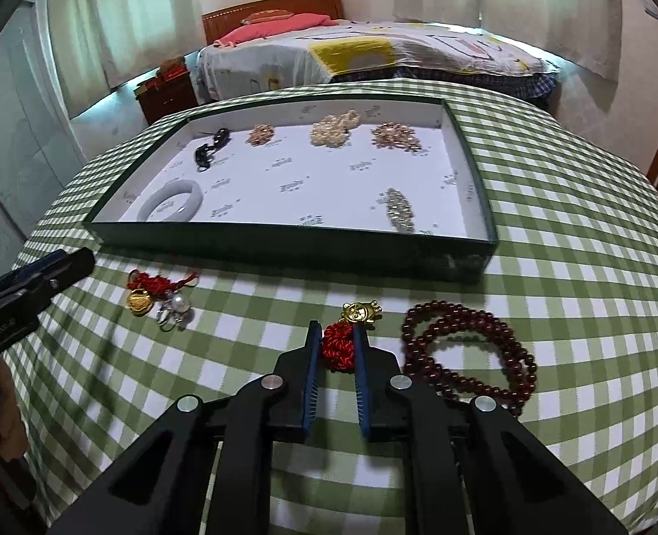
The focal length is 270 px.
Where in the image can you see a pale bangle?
[171,207]

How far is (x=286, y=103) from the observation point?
0.27 metres

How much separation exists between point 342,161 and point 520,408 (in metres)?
0.22

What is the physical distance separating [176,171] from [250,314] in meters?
0.22

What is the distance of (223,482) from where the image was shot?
0.04 m

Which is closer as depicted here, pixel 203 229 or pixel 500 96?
pixel 203 229

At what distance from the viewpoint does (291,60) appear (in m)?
0.50

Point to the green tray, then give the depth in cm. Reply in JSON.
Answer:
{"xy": [293, 244], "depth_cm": 13.8}

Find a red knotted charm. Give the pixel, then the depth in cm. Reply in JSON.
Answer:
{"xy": [339, 347], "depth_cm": 11.9}

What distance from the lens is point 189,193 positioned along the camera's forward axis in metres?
0.23

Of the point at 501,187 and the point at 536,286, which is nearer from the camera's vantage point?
the point at 536,286

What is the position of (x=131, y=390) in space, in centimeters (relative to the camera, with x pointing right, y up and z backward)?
(-11.7, -7.3, -11.8)

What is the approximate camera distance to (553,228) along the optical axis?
6.05 inches

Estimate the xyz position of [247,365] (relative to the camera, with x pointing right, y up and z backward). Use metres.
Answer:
(-0.041, -0.049, -0.126)

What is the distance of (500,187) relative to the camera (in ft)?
0.61

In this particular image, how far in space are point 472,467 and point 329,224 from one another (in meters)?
0.15

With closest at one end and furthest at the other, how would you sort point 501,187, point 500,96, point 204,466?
point 204,466
point 501,187
point 500,96

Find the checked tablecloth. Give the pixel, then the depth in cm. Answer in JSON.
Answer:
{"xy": [558, 225], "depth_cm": 15.5}

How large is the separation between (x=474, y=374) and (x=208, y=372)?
0.13 metres

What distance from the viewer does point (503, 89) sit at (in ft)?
2.41

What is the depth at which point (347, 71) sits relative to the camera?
49.6 centimetres
